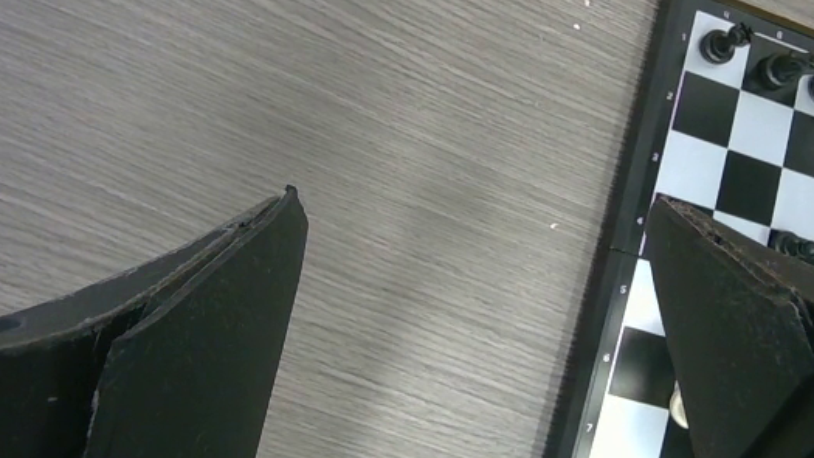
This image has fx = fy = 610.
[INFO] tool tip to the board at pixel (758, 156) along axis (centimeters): 10.4
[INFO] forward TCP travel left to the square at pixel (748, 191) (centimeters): 8.9
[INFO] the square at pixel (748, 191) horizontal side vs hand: right
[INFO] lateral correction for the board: right
